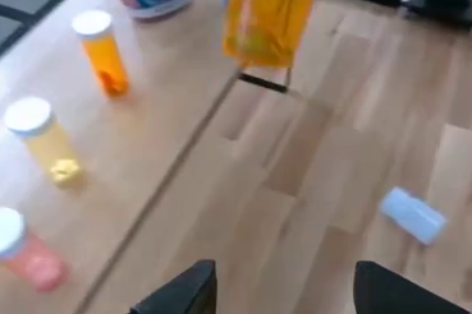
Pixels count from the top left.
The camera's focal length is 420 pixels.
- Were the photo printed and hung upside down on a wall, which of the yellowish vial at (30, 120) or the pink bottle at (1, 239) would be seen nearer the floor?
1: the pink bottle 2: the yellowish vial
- 2
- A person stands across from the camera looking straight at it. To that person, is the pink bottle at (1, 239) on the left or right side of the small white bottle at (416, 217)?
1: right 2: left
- 1
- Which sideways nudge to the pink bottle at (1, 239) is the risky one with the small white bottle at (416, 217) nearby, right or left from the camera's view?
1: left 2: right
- 2
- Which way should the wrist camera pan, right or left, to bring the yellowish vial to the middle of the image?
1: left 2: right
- 1
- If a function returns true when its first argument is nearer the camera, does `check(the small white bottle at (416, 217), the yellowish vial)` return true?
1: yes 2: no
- 2
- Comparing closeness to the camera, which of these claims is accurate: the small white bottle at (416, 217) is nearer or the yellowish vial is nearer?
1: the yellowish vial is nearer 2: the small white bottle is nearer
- 1
